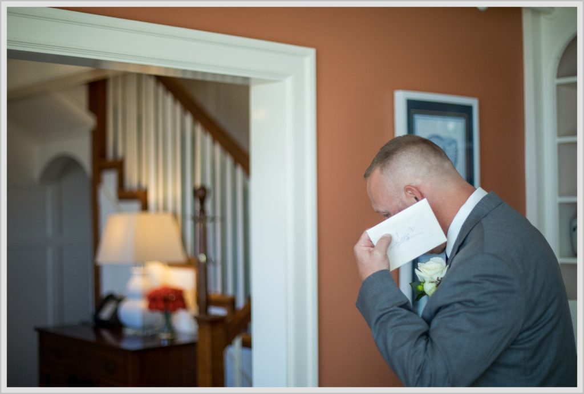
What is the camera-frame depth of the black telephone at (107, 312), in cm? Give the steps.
Opposite edges: (110, 292), (110, 328)
Real size across the view ~ 24.8 cm
Apparent size = 328 - 292 = 36 px
Focal length ~ 680 px
Distance from the camera = focal length * real size / apparent size = 680 * 24.8 / 36 = 468.4 cm
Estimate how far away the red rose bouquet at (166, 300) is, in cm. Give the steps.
Opposite edges: (146, 299), (185, 299)
Real size across the view ~ 24.7 cm
Apparent size = 185 - 146 = 39 px
Distance from the camera = focal length * real size / apparent size = 680 * 24.7 / 39 = 430.7 cm
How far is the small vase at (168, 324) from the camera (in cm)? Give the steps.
Opposite edges: (166, 310), (166, 341)
Real size across the view ~ 19.4 cm
Apparent size = 341 - 310 = 31 px
Distance from the camera = focal length * real size / apparent size = 680 * 19.4 / 31 = 425.5 cm
